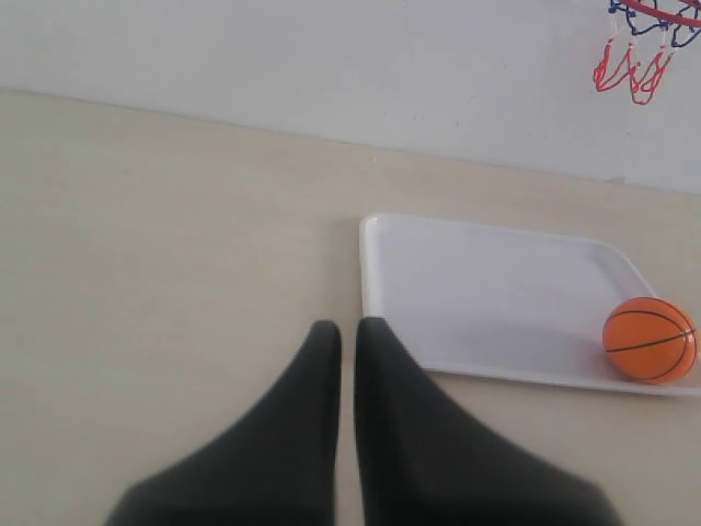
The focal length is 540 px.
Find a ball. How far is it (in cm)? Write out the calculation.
Location: (648, 341)
Edge pixels: (650, 297), (650, 384)
Size in the image = 384 - 297 = 87 px
Physical size ~ 6.1 cm
Depth = focal length * physical size / size in the image = 540 * 6.1 / 87 = 37.9 cm
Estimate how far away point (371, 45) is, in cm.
58.9
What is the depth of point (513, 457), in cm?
6.5
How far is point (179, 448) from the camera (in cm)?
29.3
